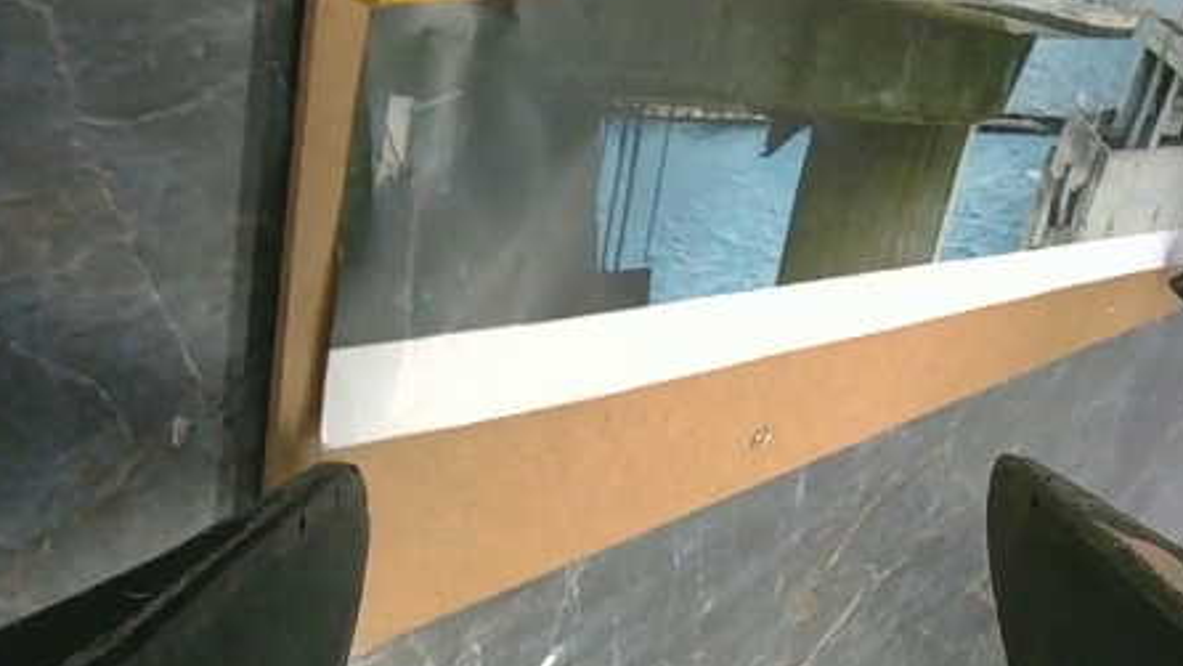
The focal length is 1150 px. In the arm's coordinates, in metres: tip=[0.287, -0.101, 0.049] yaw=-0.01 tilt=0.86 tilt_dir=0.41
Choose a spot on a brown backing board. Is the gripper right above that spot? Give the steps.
Brown backing board: pixel (507, 494)
Spot straight below the gripper: (475, 366)
Offset right in the image: about 0.003 m
Offset up in the image: about -0.027 m
Image right, in the arm's axes = (cos(yaw), sin(yaw)) = (cos(-0.01), sin(-0.01)) = (1.000, -0.010)
Image up, in the arm's axes = (-sin(yaw), cos(yaw)) = (0.010, 1.000)
Move = offset right * image right + offset up * image up = 0.003 * (1.000, -0.010) + (-0.027) * (0.010, 1.000) = (0.003, -0.027) m
Goal = tip + move = (0.287, -0.101) + (0.003, -0.027) = (0.290, -0.128) m
Length of the move = sqrt(0.003^2 + (-0.027)^2) = 0.027 m
Lined up (within 0.02 m)? 0.027 >= 0.02, so no
